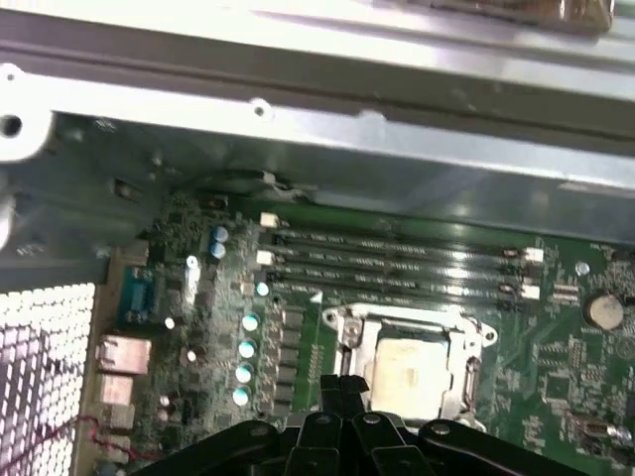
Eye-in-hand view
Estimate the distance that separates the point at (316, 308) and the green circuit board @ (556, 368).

14.7 centimeters

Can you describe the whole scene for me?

The camera looks down into an open metal computer case with a green circuit board inside. A square processor in a metal frame sits near the middle, with long dark memory slots above it and a round coin battery to the right. A black gripper reaches in from the bottom, and a bright perforated metal panel is on the left.

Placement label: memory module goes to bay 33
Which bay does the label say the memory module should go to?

The label says it should go to bay 33.

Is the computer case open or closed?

The case is open, so the board inside can be seen.

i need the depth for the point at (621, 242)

22.8 centimeters

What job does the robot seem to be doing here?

It seems to be working on the inside of a computer, with its gripper held near the processor socket.

